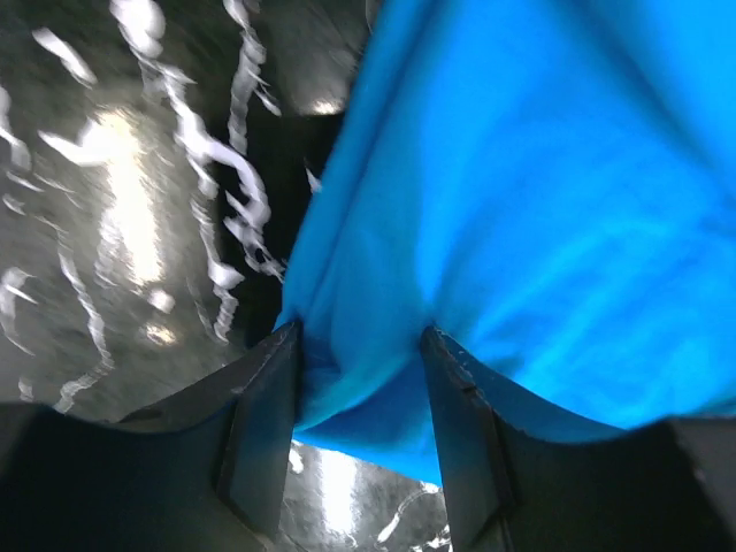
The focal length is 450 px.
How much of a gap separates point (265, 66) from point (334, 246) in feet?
0.174

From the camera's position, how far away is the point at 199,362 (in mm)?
150

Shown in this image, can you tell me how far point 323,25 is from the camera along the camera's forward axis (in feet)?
0.380

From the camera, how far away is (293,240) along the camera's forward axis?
140mm

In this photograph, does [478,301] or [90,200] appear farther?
[478,301]

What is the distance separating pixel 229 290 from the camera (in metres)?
0.142

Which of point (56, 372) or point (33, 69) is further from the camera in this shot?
point (56, 372)

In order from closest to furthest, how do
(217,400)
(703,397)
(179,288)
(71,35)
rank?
1. (217,400)
2. (71,35)
3. (179,288)
4. (703,397)

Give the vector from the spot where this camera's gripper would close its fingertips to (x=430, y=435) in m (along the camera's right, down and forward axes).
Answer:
(0.023, 0.035, 0.008)

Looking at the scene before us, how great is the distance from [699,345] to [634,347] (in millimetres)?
29

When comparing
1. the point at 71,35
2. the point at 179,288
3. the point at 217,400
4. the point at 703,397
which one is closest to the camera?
the point at 217,400

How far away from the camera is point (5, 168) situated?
113 millimetres

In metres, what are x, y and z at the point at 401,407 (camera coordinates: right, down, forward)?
(0.011, 0.044, 0.154)

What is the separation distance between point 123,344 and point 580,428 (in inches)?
5.21

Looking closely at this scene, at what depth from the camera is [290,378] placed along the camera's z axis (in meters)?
0.127

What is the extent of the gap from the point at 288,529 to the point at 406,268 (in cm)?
13.7

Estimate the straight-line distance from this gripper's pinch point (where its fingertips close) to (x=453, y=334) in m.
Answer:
0.031

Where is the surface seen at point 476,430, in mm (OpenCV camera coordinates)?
(20, 28, 83)

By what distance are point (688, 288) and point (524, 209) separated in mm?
76

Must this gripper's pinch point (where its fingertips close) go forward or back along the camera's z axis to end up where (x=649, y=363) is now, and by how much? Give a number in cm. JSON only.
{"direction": "forward", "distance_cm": 2.5}

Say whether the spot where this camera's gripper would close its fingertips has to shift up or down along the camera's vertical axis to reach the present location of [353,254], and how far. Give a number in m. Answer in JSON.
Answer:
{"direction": "up", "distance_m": 0.027}

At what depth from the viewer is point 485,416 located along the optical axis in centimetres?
7.9

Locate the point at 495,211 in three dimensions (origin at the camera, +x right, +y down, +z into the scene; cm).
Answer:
(3.9, -2.2, 14.1)

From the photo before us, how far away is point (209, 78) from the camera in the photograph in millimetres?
115

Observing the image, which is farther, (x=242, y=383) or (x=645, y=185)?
(x=645, y=185)

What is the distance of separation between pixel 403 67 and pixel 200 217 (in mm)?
71

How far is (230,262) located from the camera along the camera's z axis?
138 mm
